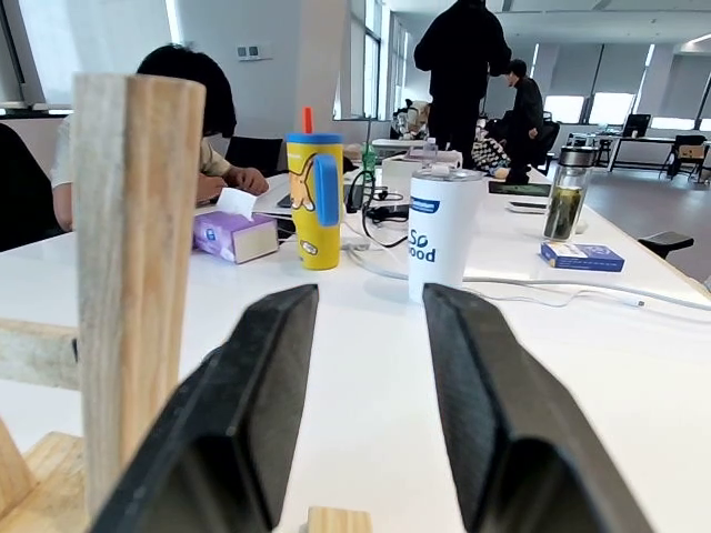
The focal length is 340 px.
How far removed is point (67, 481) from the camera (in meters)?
0.199

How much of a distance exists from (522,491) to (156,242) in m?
0.121

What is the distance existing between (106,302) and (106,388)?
0.117 feet

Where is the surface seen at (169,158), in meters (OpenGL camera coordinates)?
(-0.060, 0.039, -0.107)

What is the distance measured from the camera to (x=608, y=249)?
60.3cm

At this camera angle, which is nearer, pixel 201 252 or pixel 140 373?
pixel 140 373

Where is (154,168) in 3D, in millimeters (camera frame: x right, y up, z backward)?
(-63, 35, -104)

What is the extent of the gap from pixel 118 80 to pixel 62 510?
0.227 m

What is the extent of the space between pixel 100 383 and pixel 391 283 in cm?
42.1

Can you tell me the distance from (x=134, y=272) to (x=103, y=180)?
29 millimetres

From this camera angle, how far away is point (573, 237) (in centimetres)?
69.1

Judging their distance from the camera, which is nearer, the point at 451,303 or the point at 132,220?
the point at 451,303

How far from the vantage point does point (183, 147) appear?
0.110m

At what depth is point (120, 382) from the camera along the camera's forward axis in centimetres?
12.4

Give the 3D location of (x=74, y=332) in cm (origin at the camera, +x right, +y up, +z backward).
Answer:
(-11.7, -2.0, -13.8)

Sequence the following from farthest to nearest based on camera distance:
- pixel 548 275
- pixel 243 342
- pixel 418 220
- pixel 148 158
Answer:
1. pixel 548 275
2. pixel 418 220
3. pixel 148 158
4. pixel 243 342

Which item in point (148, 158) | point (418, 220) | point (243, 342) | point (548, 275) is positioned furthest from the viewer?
point (548, 275)

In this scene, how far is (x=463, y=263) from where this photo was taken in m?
0.428

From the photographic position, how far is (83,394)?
12.6cm

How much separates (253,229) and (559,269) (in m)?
0.523

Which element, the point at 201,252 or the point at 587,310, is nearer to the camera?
the point at 587,310

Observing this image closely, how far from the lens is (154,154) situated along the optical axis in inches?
4.02

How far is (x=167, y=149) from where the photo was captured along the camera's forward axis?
10.5 cm
